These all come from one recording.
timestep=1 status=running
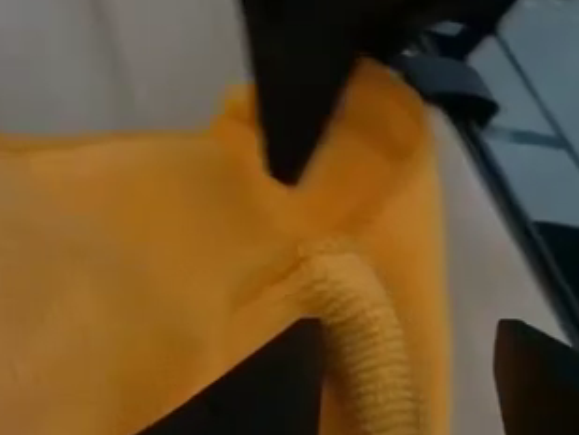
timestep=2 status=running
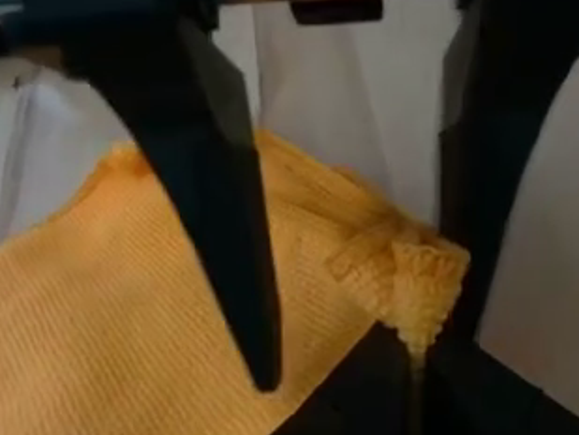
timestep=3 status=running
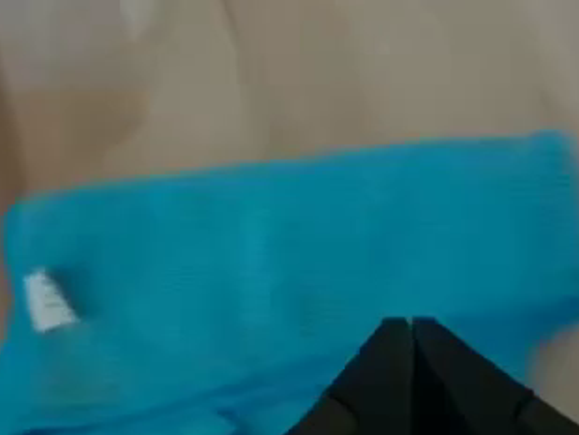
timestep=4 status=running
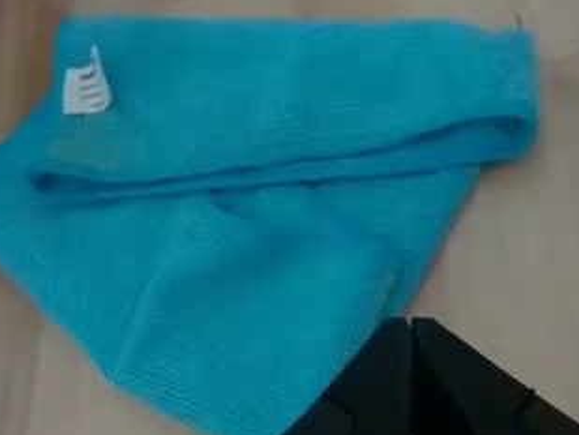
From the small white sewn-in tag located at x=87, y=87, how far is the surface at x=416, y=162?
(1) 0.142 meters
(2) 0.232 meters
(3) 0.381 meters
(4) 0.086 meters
1
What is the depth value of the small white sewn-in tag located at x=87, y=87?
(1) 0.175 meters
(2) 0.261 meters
2
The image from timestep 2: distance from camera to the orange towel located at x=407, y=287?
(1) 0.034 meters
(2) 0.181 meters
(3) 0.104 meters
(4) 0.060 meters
3
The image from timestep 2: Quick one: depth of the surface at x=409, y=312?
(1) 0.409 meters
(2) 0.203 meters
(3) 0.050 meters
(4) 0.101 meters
4
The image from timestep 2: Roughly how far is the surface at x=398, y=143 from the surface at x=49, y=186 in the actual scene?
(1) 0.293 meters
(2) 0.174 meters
2
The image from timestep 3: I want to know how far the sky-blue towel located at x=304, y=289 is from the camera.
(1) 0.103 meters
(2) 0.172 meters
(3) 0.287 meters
2
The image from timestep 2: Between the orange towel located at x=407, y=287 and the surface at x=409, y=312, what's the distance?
0.005 meters
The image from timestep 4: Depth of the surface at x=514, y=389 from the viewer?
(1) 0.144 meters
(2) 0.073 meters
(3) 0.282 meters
2
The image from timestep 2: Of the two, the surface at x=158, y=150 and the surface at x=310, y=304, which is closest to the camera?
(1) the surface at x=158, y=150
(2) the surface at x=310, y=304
1
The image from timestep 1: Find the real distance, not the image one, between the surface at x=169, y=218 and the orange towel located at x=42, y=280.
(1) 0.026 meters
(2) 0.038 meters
2
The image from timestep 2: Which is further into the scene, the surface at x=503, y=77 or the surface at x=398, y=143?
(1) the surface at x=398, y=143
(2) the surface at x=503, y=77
1
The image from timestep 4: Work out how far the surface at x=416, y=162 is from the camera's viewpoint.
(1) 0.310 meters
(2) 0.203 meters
2
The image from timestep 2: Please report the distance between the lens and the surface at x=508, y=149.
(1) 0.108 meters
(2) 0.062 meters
1
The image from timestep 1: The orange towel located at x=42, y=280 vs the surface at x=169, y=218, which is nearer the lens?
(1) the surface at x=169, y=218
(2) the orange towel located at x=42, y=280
2
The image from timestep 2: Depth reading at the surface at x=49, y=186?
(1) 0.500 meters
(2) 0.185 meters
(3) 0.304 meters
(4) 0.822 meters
3
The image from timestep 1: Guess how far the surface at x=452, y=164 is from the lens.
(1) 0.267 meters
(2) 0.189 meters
1
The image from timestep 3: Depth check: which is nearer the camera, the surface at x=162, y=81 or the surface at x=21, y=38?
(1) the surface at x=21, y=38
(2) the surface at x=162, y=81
2
